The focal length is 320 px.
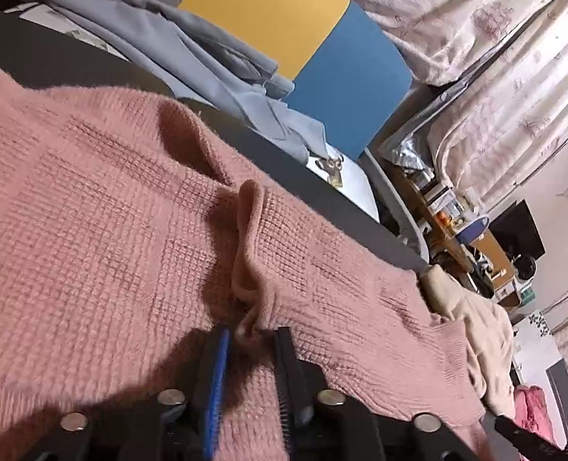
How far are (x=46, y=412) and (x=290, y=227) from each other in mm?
142

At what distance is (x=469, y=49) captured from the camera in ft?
3.22

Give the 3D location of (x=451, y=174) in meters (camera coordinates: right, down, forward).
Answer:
(0.855, -0.294, 1.452)

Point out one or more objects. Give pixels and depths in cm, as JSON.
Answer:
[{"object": "pink knit sweater", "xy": [59, 211], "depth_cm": 10.1}, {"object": "grey-blue garment", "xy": [205, 45], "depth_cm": 60.6}]

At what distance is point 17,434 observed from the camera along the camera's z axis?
0.168 feet

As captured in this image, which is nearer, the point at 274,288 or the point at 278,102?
the point at 274,288

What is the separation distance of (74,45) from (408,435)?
36.0 centimetres

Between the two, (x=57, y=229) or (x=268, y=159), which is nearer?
(x=57, y=229)

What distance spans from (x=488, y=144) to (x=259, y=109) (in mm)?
1304

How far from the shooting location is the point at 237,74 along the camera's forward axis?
664 millimetres

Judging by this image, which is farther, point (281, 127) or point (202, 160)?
point (281, 127)

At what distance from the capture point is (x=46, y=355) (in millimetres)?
70

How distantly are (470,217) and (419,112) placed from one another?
0.62 metres

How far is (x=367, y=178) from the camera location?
3.401ft

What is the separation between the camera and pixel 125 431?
59 millimetres

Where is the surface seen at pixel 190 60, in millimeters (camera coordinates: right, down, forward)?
(-173, -336, 540)

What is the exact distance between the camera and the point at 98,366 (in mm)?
81

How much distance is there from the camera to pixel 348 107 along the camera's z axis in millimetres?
937
